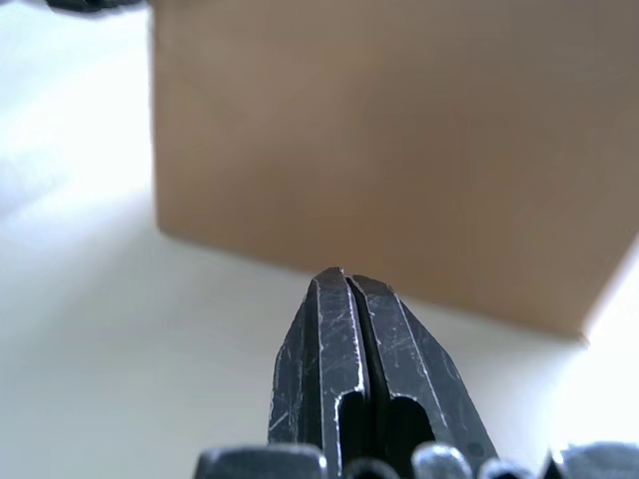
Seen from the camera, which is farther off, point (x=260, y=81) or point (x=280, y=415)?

Point (x=260, y=81).

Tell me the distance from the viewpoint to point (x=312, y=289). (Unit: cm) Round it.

8 centimetres.

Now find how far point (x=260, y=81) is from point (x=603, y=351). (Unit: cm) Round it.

16 centimetres.

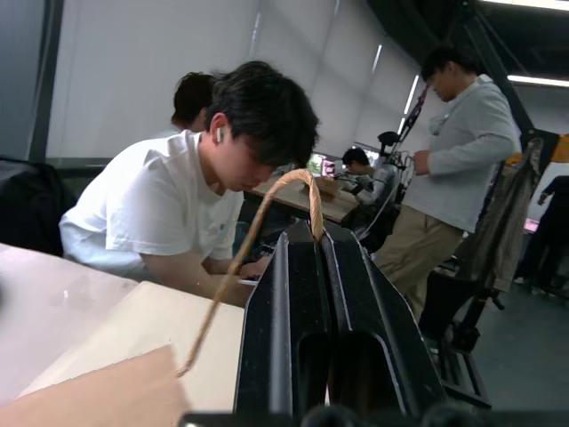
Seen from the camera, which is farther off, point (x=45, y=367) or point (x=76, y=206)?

Point (x=76, y=206).

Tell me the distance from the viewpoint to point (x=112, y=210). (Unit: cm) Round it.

71 centimetres.

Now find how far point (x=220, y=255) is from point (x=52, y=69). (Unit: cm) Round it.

76 centimetres.

